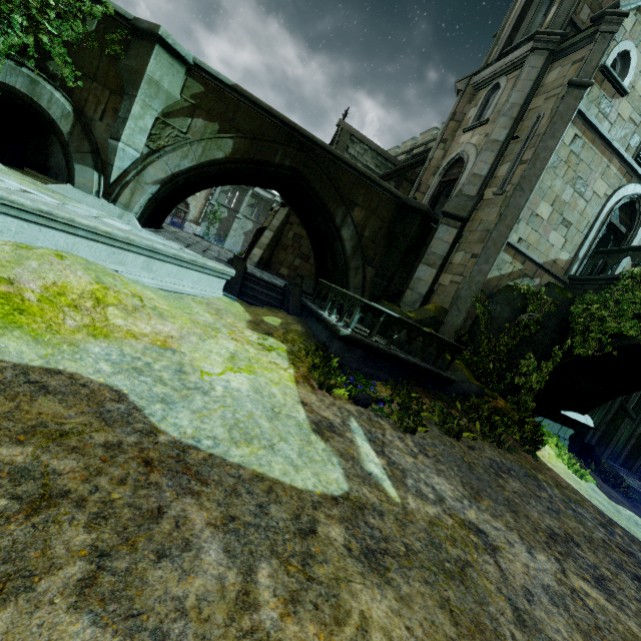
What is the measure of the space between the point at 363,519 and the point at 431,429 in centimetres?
405

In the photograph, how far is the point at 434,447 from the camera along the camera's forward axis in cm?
647

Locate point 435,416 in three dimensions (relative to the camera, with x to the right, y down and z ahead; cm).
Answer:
(278, 232, 776)

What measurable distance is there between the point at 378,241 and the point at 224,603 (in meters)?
11.4

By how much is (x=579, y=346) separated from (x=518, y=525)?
788 centimetres

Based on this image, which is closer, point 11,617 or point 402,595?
point 11,617

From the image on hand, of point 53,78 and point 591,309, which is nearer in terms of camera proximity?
point 53,78

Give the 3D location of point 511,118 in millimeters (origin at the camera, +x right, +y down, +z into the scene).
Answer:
(7186, -7601, 12070)

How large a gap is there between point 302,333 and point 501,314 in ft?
21.4

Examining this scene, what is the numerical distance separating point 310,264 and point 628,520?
1666 centimetres

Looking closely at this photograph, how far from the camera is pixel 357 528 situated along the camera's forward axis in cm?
350

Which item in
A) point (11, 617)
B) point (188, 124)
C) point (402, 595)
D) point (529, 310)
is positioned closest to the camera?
point (11, 617)

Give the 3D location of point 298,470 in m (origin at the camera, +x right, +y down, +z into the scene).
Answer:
(-0.26, 1.84, 3.94)

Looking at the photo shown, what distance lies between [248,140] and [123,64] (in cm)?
358

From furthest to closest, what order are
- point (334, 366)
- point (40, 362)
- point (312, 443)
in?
point (334, 366), point (312, 443), point (40, 362)

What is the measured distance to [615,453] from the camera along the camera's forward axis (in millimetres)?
18766

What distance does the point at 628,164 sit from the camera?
1127 cm

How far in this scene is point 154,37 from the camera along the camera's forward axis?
8344mm

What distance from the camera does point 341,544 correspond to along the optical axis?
313 cm

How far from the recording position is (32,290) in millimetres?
4414

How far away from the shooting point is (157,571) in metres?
2.12

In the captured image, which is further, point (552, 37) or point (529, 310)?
point (552, 37)

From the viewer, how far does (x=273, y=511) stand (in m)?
3.14
